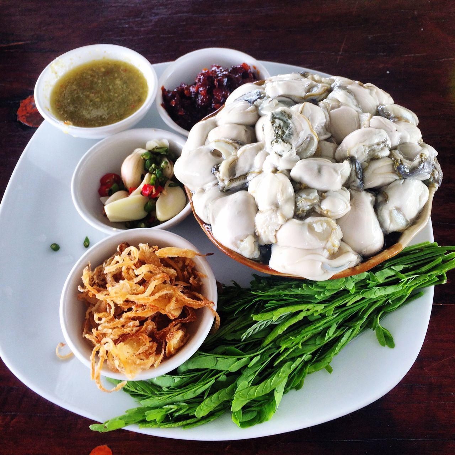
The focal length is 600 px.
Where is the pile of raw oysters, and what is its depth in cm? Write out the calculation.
Location: (309, 173)
Endpoints: (176, 175), (440, 169)
Size in pixels = sqrt((440 - 176)**2 + (175 - 169)**2) = 264 px
Physical size ~ 13.3 cm
Depth = focal length * physical size / size in pixels = 600 * 13.3 / 264 = 30.2 cm
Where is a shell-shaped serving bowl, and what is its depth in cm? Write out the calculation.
Location: (344, 273)
Endpoints: (203, 229), (410, 242)
Size in pixels = sqrt((410 - 203)**2 + (242 - 229)**2) = 207 px
Physical size ~ 10.5 cm
Depth = focal length * physical size / size in pixels = 600 * 10.5 / 207 = 30.4 cm
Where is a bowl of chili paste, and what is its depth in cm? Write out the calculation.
Location: (203, 84)
Endpoints: (158, 111), (251, 56)
Size in pixels = sqrt((251 - 158)**2 + (111 - 56)**2) = 108 px
Physical size ~ 7.2 cm
Depth = focal length * physical size / size in pixels = 600 * 7.2 / 108 = 40.0 cm
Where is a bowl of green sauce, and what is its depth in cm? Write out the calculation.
Location: (96, 90)
Endpoints: (35, 100), (156, 80)
Size in pixels = sqrt((156 - 35)**2 + (100 - 80)**2) = 123 px
Physical size ~ 8.5 cm
Depth = focal length * physical size / size in pixels = 600 * 8.5 / 123 = 41.5 cm
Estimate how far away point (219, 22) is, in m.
0.486
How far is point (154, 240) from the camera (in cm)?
34.6
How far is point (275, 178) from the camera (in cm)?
29.3
